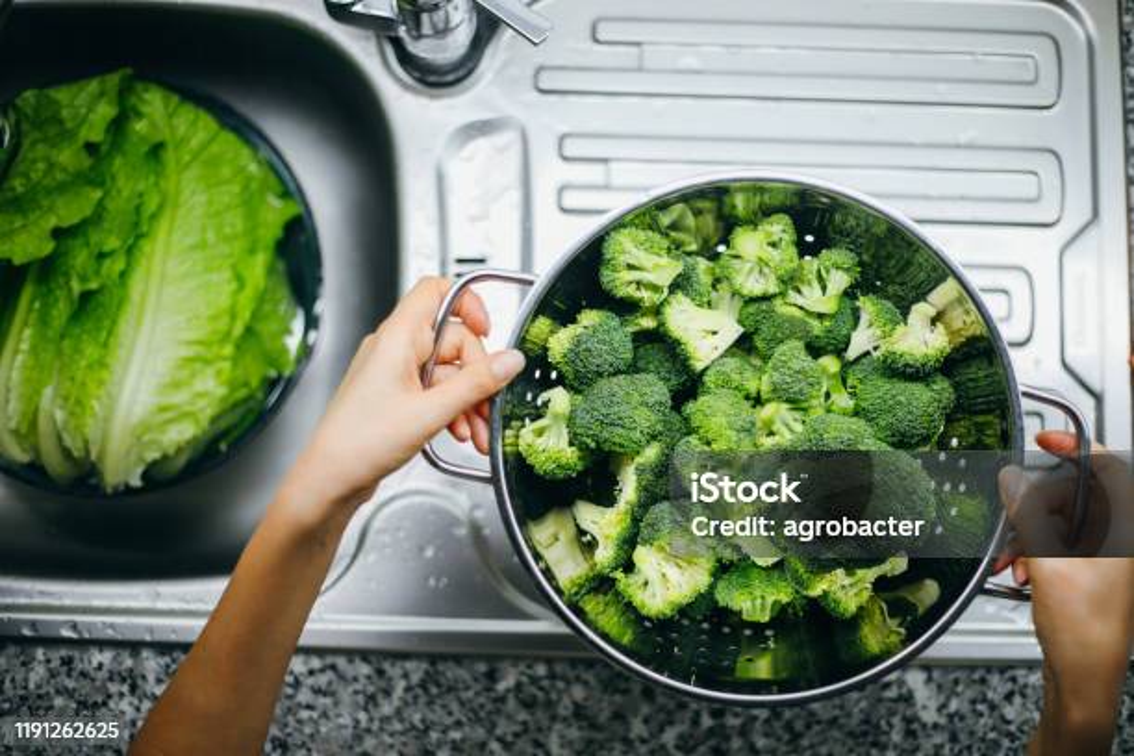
(1) What's the minimum gripper opening that fits around the stainless steel colander?
(A) 271 millimetres (B) 516 millimetres
Solution: (A)
(2) Please estimate the real-world length of the colander handle at (1079, 482), taking its longest visible dimension.
(A) 468 millimetres (B) 102 millimetres (C) 282 millimetres (D) 170 millimetres
Solution: (B)
(3) The broccoli floret at (623, 508) — real length?
(A) 139 millimetres (B) 38 millimetres (C) 20 millimetres (D) 73 millimetres
Solution: (D)
(4) please estimate depth for the stainless steel colander
(A) 423 millimetres (B) 811 millimetres (C) 1553 millimetres
Solution: (B)
(5) depth from camera for the broccoli floret at (623, 508)
(A) 1632 millimetres (B) 800 millimetres (C) 3330 millimetres
Solution: (B)
